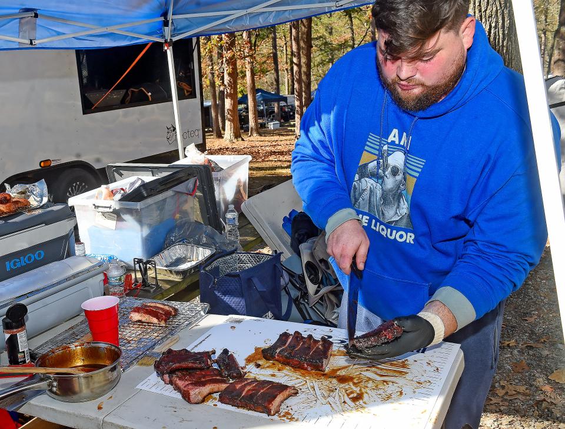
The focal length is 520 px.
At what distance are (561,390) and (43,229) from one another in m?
3.96

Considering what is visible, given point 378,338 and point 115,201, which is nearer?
point 378,338

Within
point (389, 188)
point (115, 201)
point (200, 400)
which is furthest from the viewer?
point (115, 201)

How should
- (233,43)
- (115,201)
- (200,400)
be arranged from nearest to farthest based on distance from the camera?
1. (200,400)
2. (115,201)
3. (233,43)

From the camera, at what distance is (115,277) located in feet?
10.3

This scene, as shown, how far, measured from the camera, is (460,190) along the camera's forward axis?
85.5 inches

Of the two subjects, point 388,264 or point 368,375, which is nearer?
point 368,375

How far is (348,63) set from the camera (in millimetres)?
2574

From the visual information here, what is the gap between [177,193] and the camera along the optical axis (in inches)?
170

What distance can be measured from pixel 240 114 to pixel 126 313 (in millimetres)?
27501

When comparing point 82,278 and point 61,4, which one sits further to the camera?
point 61,4

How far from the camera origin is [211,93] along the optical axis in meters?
21.8

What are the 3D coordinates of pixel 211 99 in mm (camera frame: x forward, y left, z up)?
(21375, 2908, 4743)

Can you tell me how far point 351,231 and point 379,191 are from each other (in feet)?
1.01

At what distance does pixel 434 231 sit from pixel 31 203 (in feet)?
7.47

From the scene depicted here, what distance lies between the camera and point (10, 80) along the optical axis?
6.46 m

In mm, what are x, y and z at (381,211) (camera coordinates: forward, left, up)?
(2408, -455, 12)

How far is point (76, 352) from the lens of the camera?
6.89 feet

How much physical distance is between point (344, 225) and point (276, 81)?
105 ft

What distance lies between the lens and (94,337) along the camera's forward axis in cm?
226

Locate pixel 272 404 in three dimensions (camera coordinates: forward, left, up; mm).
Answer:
(1818, 36, -662)

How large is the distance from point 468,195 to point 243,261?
5.74ft

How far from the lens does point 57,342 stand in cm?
240
